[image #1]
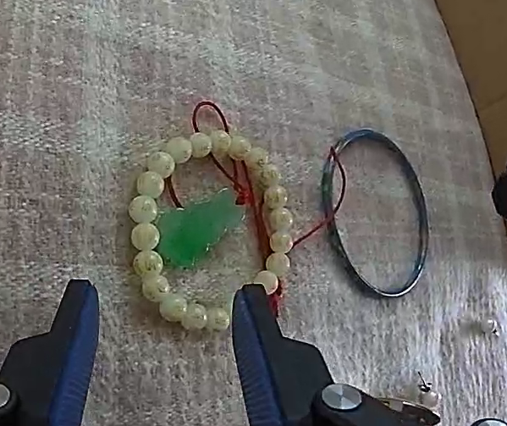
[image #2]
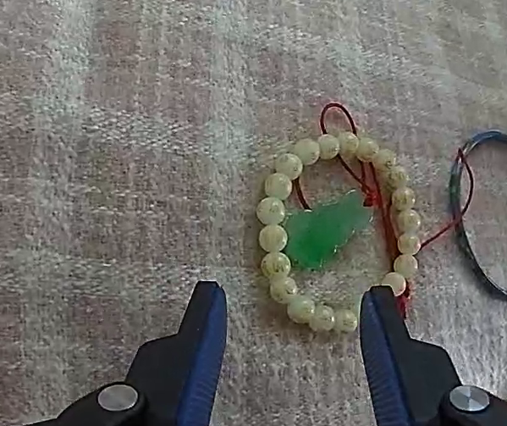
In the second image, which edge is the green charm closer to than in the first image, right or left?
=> right
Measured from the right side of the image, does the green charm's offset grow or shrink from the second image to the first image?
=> grow
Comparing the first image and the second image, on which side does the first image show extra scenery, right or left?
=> right
